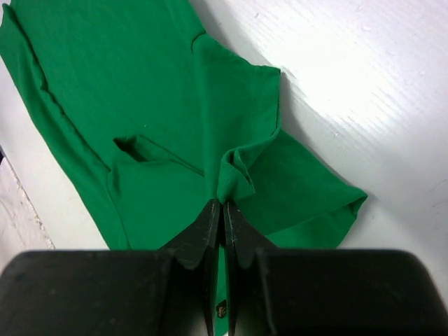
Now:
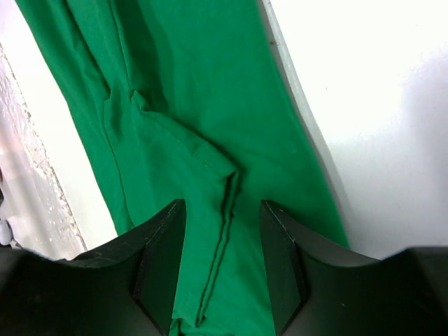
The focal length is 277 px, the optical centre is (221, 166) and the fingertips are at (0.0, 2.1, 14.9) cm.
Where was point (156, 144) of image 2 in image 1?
[153, 183]
